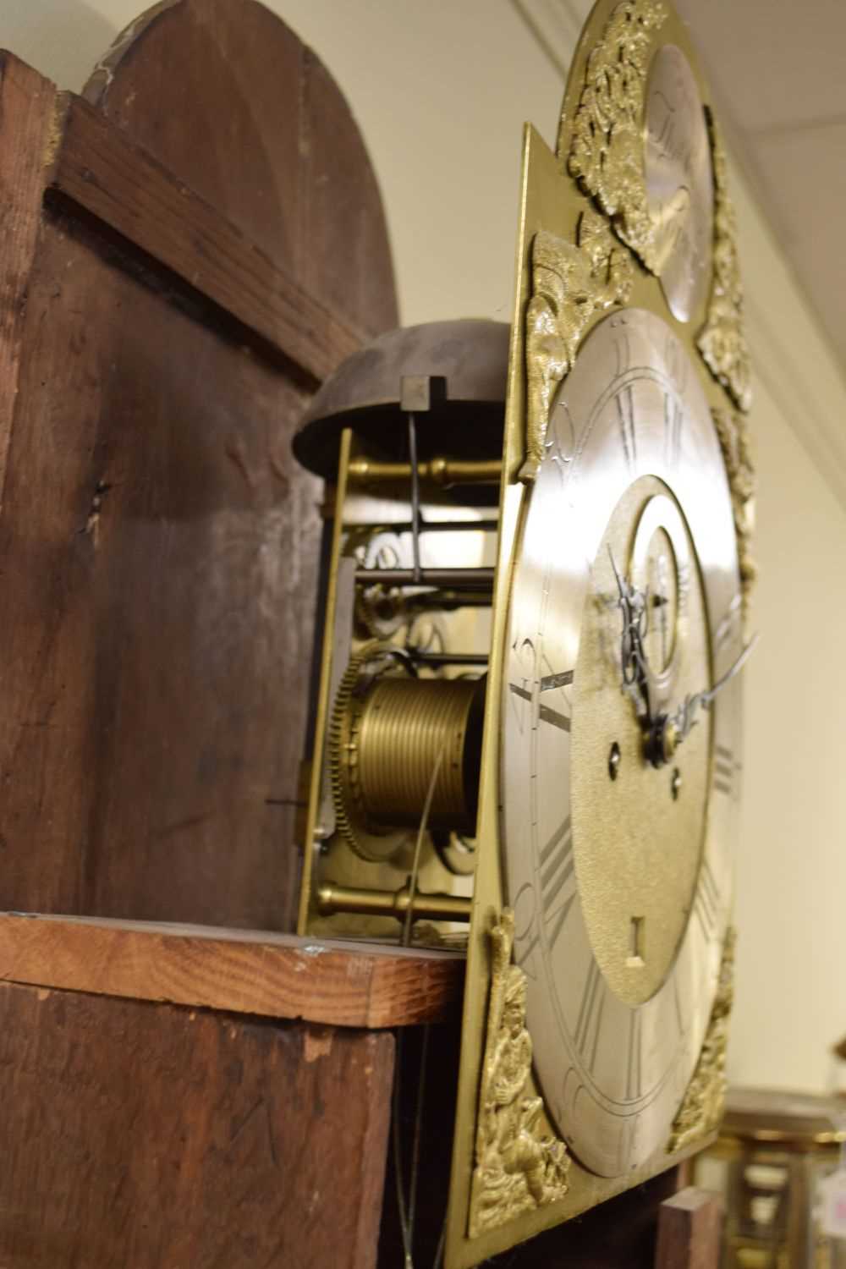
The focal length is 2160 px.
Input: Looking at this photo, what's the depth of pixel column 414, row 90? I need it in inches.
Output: Roughly 39.3in.
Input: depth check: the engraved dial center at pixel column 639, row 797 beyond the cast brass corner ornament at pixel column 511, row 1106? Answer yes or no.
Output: Yes.
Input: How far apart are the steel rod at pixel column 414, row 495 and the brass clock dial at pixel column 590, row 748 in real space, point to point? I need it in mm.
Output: Roughly 109mm.
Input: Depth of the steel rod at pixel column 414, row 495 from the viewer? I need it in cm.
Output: Roughly 72.6cm.
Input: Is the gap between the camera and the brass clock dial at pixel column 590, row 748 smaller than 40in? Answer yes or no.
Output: Yes.
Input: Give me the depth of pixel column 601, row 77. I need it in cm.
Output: Roughly 73.1cm.
